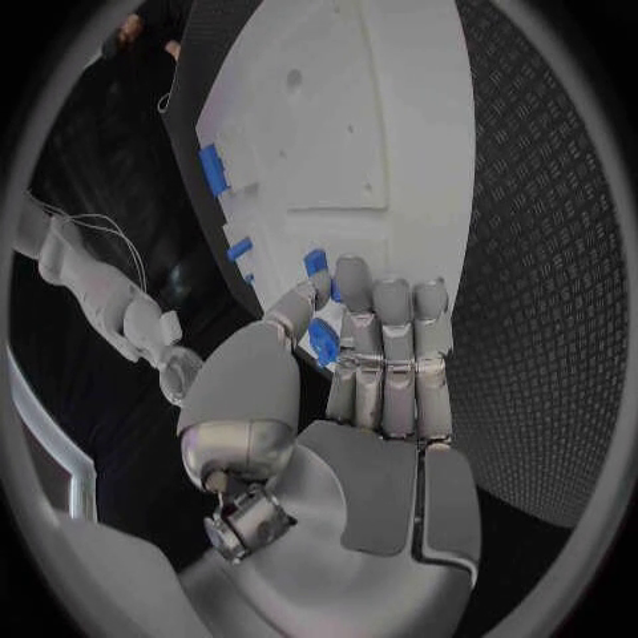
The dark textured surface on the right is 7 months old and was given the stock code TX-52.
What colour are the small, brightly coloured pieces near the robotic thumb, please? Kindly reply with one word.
Blue
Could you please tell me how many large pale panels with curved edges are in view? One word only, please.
One
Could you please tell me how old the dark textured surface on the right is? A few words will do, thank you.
7 months old
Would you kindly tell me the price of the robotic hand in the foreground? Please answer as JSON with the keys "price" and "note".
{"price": null, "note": "The price can't be told from the photo."}
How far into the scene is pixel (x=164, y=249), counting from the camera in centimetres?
Roughly 47.5 centimeters.
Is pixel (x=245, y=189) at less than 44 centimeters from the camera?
Yes.
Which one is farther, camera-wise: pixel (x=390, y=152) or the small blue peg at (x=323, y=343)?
The small blue peg at (x=323, y=343).
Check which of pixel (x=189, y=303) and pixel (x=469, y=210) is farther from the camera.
Pixel (x=189, y=303).
